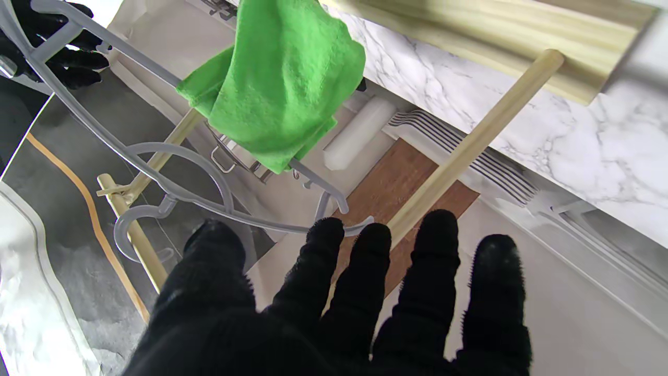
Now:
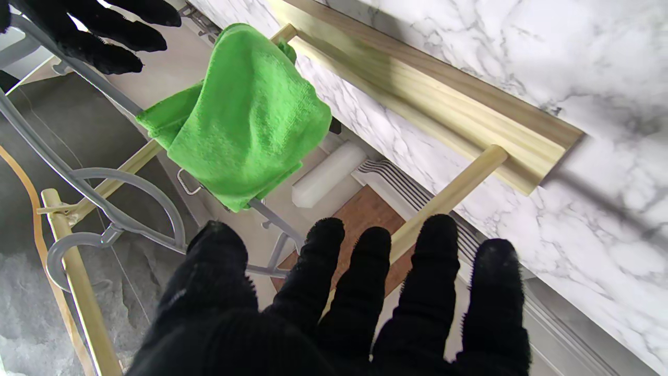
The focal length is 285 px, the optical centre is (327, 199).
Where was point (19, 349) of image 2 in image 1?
[98, 329]
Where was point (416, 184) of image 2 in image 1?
[452, 129]
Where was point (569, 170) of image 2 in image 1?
[638, 62]
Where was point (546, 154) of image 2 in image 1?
[613, 43]
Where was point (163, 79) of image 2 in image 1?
[183, 65]
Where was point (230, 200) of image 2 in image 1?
[272, 161]
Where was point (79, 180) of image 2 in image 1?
[132, 155]
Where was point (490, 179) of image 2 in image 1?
[540, 98]
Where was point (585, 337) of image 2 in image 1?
[653, 266]
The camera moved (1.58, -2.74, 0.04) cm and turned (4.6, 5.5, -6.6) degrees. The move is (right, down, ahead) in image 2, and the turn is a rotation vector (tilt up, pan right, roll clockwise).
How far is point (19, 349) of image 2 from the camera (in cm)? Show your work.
Match in image 1: (98, 329)
Lens distortion: too large to triangulate
Estimated depth: about 56.7 cm
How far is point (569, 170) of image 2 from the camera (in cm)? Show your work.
Match in image 1: (638, 62)
Lens distortion: too large to triangulate
Estimated depth: about 19.2 cm
